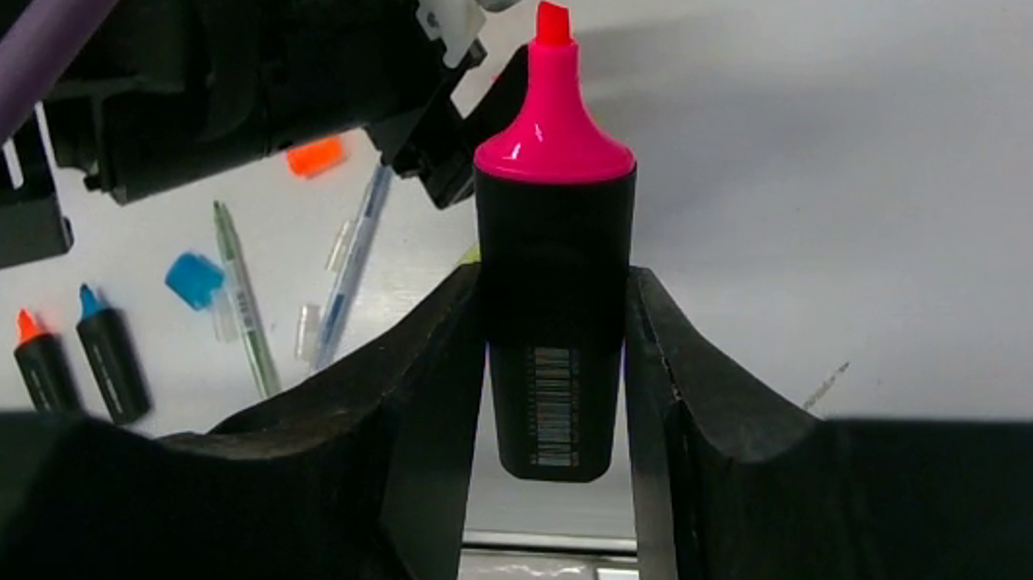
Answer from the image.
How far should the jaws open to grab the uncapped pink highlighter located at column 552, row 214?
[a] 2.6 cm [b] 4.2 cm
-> [a] 2.6 cm
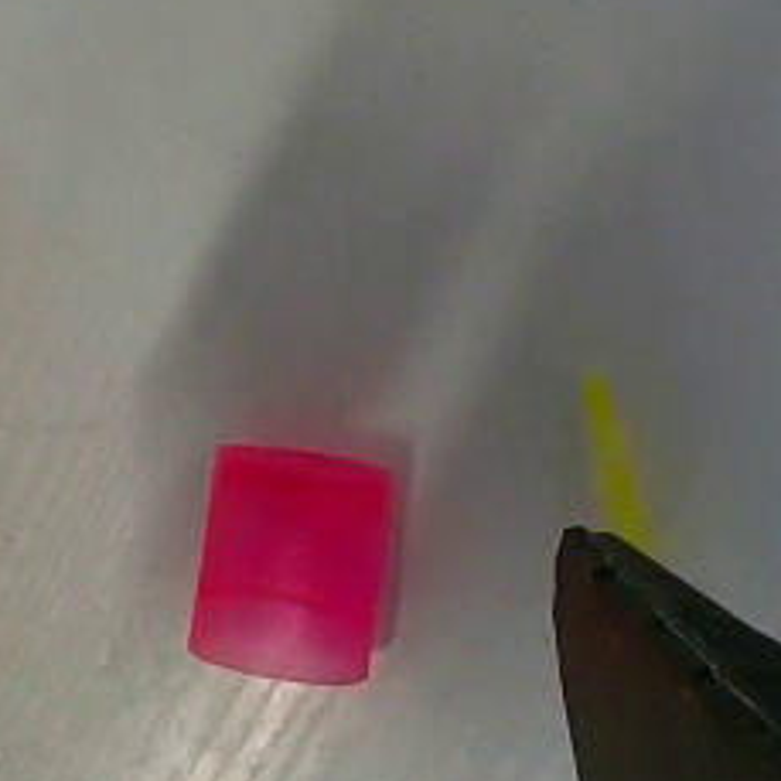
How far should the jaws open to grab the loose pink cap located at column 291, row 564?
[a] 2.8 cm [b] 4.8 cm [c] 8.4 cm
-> [a] 2.8 cm
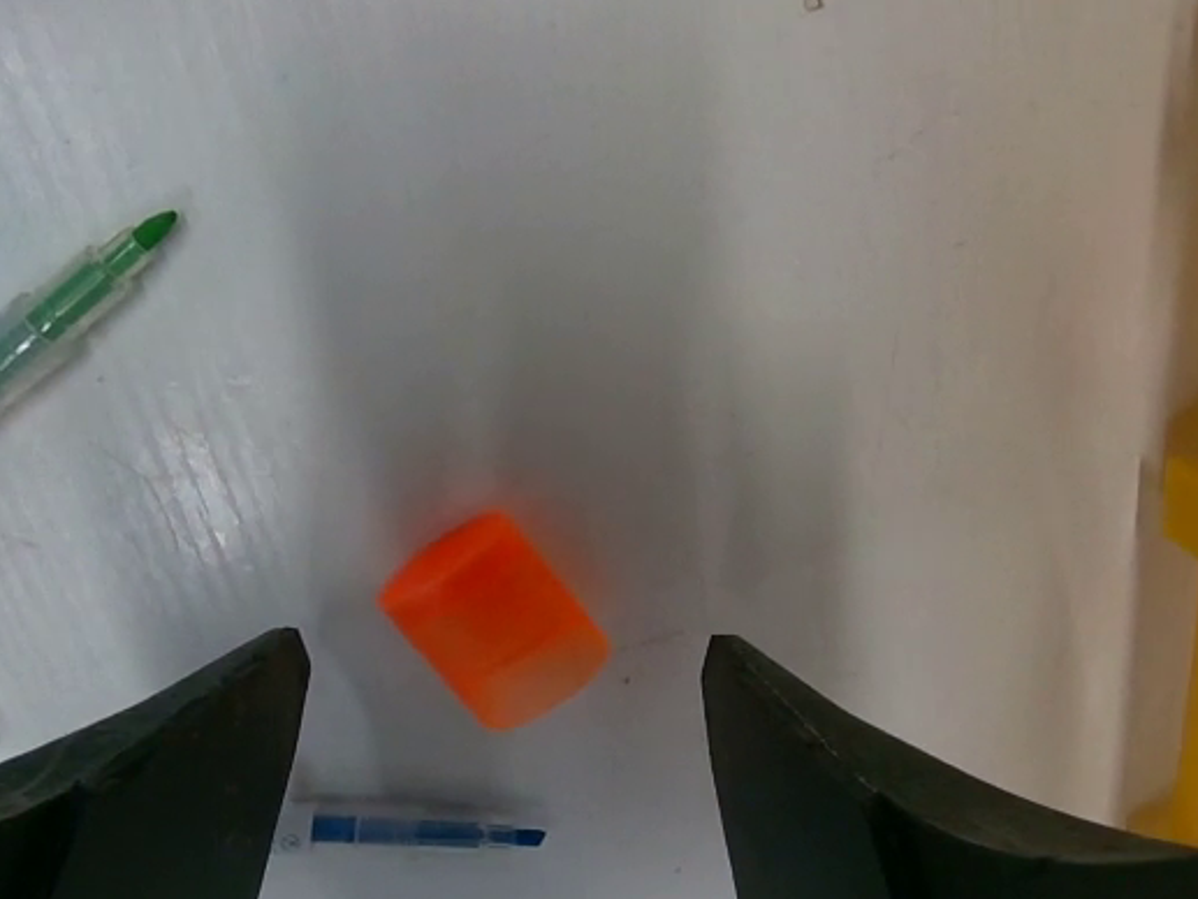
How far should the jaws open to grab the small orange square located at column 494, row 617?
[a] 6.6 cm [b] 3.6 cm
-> [b] 3.6 cm
